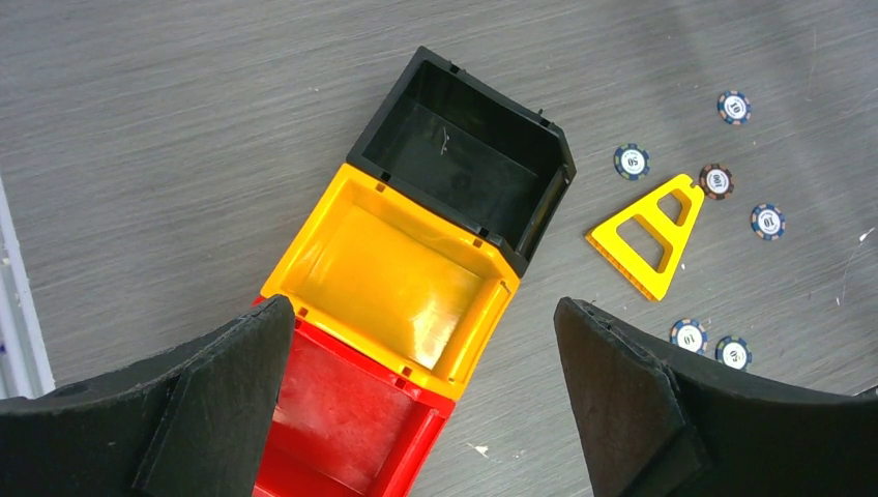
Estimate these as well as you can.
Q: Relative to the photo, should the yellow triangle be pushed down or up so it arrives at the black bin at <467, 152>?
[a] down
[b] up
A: [b]
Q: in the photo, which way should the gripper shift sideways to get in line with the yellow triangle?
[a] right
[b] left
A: [a]
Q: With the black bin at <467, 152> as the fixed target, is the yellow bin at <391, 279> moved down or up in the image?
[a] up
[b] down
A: [a]
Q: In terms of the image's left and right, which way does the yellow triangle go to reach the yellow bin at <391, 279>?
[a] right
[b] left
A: [b]
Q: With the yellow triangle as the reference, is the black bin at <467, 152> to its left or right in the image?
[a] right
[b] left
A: [b]
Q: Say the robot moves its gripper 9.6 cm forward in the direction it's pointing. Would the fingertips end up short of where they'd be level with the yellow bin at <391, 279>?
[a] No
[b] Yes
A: [b]
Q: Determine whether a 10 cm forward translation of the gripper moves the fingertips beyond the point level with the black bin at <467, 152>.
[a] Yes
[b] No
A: [b]
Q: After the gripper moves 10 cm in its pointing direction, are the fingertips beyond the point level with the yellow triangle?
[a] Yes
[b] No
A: [b]
